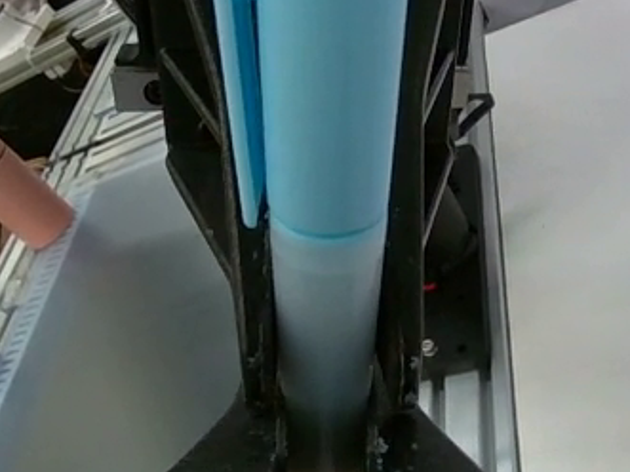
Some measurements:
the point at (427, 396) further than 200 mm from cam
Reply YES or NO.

YES

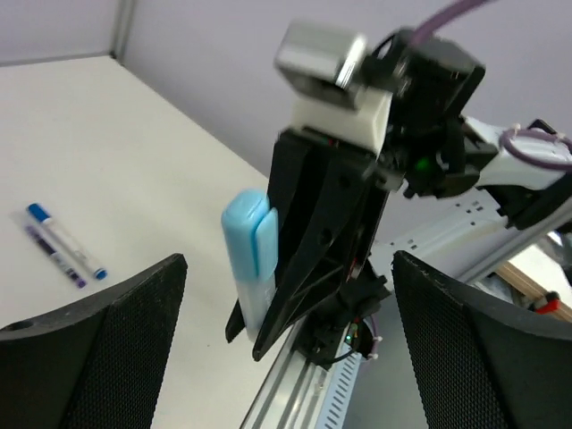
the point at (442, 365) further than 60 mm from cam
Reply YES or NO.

YES

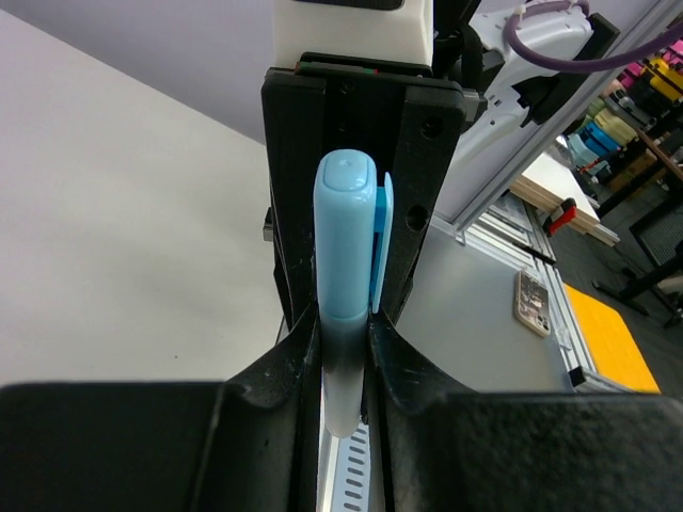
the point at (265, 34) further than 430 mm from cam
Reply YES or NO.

YES

